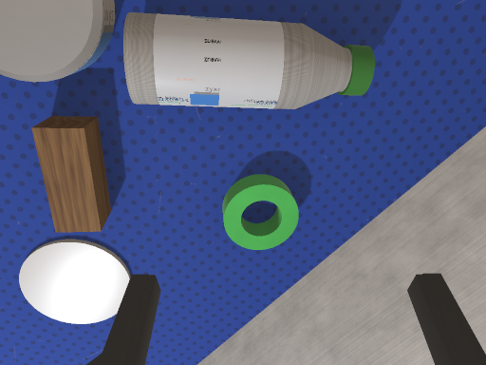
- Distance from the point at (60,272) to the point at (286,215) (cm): 19.3
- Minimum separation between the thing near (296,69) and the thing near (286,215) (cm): 5.8
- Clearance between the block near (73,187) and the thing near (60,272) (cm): 2.6
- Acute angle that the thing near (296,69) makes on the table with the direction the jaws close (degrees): 5
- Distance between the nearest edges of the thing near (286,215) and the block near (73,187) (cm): 8.7
